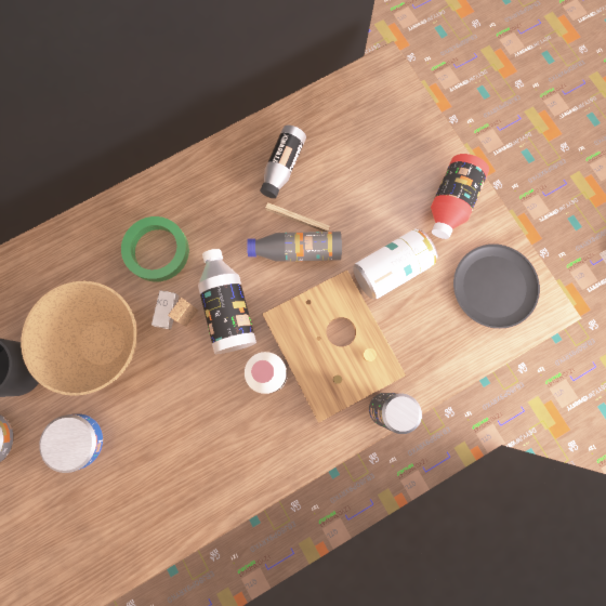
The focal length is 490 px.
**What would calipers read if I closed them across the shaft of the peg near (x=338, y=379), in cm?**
1.3 cm

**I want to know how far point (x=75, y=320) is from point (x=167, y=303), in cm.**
14.8 cm

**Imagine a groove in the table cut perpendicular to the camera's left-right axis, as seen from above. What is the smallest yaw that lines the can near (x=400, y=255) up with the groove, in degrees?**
57 degrees

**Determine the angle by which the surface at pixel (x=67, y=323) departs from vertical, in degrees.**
32 degrees

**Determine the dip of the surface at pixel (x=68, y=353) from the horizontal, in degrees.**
56 degrees

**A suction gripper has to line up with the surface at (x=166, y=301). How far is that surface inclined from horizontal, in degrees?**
0 degrees

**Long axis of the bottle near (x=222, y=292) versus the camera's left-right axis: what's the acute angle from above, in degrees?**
75 degrees

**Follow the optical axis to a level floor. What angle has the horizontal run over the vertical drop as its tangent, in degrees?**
10 degrees

